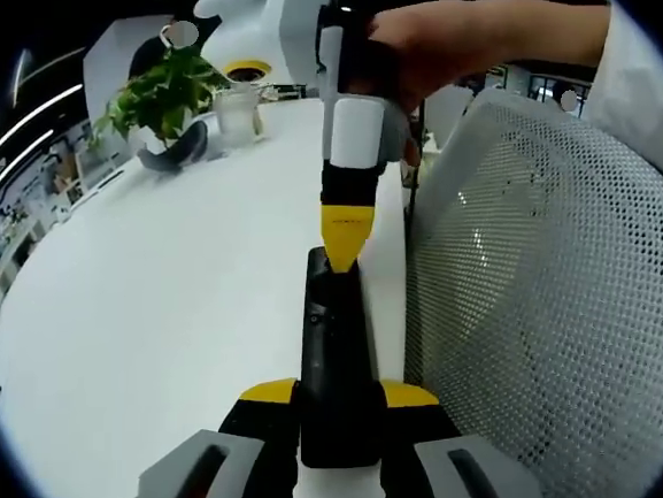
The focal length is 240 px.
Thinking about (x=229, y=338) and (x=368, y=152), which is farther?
(x=229, y=338)

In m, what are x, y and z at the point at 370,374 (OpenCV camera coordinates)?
(0.018, 0.060, 0.105)

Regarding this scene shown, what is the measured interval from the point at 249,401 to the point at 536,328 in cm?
13.6

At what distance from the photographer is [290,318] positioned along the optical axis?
6.22 inches

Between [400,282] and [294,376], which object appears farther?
[400,282]

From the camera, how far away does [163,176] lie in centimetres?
43.1

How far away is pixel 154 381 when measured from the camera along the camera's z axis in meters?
0.12

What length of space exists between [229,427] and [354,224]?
0.334 ft

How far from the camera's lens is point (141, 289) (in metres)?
0.19

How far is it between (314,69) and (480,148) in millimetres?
138

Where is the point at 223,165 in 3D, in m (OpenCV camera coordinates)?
(-0.207, -0.161, 0.413)

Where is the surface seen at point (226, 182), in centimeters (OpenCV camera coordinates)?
(-16.2, -10.4, 34.4)

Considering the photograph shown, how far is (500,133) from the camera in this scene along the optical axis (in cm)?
13.5

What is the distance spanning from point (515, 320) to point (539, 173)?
8.9 centimetres

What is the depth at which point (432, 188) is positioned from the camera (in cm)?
21.1

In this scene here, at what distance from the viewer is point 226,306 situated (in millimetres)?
168

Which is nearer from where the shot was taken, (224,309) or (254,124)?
(224,309)

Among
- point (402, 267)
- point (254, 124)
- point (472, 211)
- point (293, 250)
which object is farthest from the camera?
point (254, 124)

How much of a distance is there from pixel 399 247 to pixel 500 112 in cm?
14.7

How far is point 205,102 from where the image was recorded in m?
0.48

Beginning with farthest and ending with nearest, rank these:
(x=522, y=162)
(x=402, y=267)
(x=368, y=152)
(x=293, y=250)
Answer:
(x=293, y=250) > (x=402, y=267) > (x=522, y=162) > (x=368, y=152)

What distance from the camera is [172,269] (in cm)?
20.4

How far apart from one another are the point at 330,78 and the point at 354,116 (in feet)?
0.06
